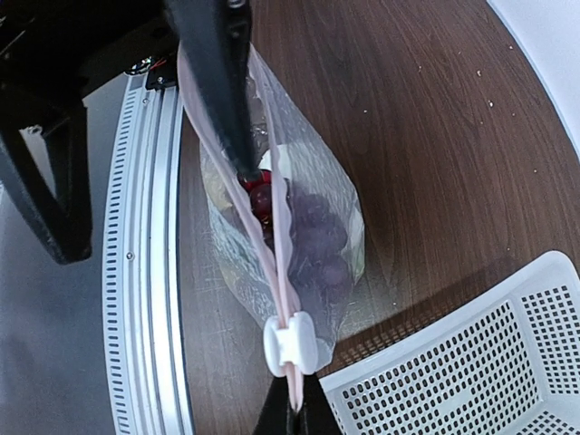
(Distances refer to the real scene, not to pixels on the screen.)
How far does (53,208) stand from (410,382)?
0.389m

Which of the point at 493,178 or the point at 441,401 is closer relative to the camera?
the point at 441,401

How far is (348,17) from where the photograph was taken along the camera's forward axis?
51.5 centimetres

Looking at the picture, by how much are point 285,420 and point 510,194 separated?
473 millimetres

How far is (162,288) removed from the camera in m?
0.381

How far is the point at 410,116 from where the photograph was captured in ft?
1.432

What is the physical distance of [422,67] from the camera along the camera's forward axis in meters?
0.467

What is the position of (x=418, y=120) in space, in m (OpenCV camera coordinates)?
(0.190, -0.146, 0.433)

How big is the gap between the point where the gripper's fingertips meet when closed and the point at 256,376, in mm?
293

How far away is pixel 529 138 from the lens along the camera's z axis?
416mm

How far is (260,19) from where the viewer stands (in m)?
0.526

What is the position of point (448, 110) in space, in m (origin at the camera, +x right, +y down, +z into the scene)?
(0.249, -0.171, 0.437)

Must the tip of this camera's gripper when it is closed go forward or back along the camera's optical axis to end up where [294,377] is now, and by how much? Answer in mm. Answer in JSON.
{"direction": "back", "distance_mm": 25}

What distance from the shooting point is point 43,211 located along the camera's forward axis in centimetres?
6.3

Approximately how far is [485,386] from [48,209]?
46.3 centimetres

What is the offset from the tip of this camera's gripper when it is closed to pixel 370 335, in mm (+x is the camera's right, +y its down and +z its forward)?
(91, 92, 258)

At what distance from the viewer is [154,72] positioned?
1.593 feet

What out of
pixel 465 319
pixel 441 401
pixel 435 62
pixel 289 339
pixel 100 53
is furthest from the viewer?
pixel 435 62

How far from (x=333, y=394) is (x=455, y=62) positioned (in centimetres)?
57.8

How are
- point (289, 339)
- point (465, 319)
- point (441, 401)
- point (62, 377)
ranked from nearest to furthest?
point (289, 339), point (465, 319), point (441, 401), point (62, 377)

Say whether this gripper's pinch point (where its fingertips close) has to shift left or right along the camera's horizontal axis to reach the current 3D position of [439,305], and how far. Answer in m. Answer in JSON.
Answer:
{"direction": "right", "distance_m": 0.185}

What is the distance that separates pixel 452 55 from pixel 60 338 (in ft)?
2.765

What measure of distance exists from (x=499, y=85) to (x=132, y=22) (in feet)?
1.964

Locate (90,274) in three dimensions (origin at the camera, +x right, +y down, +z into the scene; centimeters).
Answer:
(-31.1, 8.9, 39.2)

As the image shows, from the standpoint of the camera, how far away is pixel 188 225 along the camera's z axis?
0.406 meters

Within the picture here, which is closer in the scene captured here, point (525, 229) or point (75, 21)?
point (75, 21)

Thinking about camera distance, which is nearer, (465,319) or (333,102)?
(465,319)
